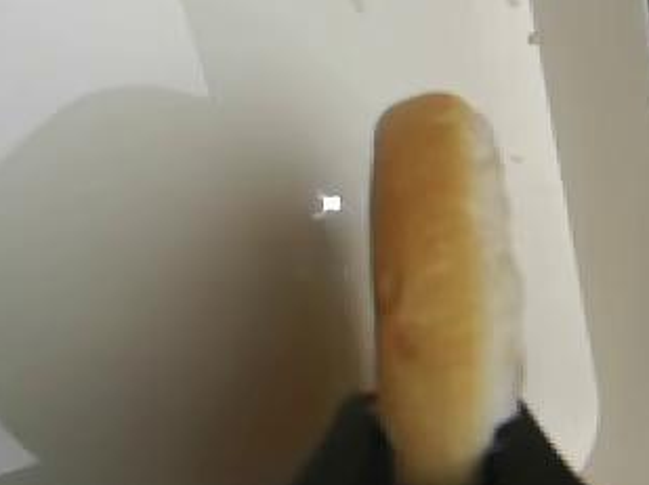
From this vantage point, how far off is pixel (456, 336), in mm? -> 104
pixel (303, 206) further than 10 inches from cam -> No
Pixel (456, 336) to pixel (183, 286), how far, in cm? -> 8.0
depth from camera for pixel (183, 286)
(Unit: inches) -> 6.9
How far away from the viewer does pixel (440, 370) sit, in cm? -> 10.3
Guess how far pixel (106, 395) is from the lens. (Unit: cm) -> 16.9
